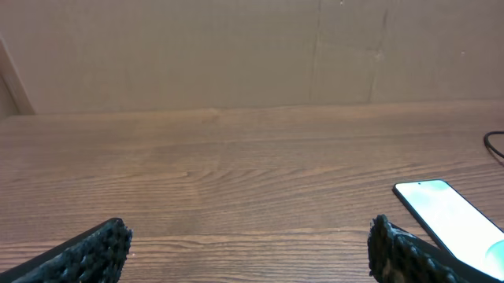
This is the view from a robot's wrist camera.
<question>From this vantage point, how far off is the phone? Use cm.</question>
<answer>roughly 28.2 cm</answer>
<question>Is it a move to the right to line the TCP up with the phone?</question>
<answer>yep</answer>
